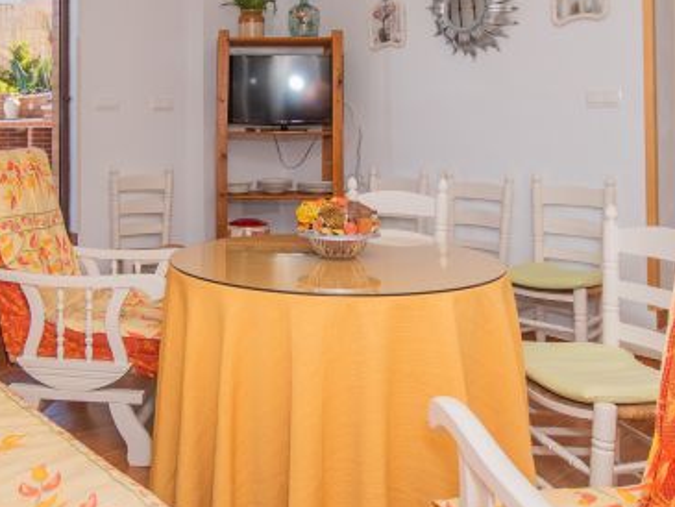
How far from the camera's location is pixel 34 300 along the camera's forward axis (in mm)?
2438

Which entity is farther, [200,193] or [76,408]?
[200,193]

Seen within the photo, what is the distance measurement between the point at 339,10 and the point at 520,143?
1.81 m

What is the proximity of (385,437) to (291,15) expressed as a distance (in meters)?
4.04

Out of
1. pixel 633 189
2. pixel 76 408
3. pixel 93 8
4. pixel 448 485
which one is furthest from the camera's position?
pixel 93 8

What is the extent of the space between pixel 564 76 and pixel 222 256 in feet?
8.63

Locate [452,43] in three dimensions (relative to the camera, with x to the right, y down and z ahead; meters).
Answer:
(0.72, -1.32, 4.58)

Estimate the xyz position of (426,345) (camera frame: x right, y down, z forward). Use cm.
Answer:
(21, 21, 178)

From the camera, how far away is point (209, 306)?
1907 millimetres

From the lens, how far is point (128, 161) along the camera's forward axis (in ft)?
16.4

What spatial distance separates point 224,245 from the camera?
8.26ft

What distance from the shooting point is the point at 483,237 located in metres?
4.55

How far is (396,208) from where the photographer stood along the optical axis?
329 cm

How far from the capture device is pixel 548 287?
3462 mm

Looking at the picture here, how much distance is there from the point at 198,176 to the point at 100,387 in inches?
114

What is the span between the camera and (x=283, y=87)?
16.5ft

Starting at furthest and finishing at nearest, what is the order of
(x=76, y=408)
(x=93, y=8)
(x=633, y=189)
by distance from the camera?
(x=93, y=8)
(x=633, y=189)
(x=76, y=408)

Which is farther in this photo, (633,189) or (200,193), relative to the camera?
(200,193)

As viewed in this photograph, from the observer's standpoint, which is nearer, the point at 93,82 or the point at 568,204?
the point at 568,204

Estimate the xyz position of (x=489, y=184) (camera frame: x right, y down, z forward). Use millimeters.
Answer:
(884, -411, 4346)

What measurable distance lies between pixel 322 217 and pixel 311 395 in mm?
725

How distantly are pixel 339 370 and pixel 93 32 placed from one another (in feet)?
12.5

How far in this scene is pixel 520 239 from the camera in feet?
14.5
